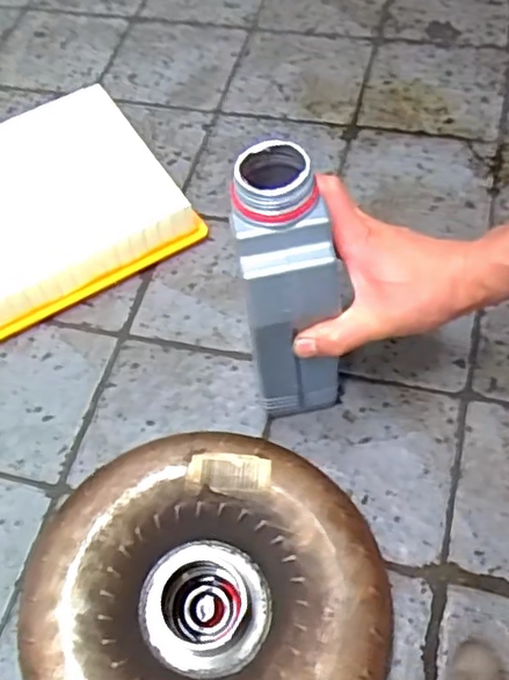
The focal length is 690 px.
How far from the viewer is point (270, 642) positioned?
402 millimetres

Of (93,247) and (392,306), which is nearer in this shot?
(392,306)

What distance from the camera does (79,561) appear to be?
1.340 ft

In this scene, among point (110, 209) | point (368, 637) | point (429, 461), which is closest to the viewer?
point (368, 637)

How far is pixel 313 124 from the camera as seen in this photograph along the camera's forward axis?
30.33 inches

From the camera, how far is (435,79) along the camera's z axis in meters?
0.788

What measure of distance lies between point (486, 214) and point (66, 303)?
41.2 centimetres

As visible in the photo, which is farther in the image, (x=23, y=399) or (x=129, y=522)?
(x=23, y=399)

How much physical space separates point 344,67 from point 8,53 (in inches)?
16.28

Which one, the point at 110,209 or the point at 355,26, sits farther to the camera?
the point at 355,26

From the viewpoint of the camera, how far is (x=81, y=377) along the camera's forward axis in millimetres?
608

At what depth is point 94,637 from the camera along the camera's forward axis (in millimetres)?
392

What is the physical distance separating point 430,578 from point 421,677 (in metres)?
0.068

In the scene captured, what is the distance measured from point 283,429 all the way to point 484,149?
1.250 feet

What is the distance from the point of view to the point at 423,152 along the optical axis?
730mm

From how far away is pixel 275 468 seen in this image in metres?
0.438

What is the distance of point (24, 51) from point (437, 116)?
0.509m

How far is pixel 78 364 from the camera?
0.616 metres

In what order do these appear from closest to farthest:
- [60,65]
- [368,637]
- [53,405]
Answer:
[368,637], [53,405], [60,65]

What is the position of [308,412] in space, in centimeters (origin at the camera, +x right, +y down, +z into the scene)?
(4.5, 6.1, 57.0)

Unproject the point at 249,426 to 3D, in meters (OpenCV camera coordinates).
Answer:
(-0.004, 0.073, 0.570)

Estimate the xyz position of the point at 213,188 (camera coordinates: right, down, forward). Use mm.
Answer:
(-42, -155, 730)

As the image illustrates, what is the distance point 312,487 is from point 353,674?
0.370ft
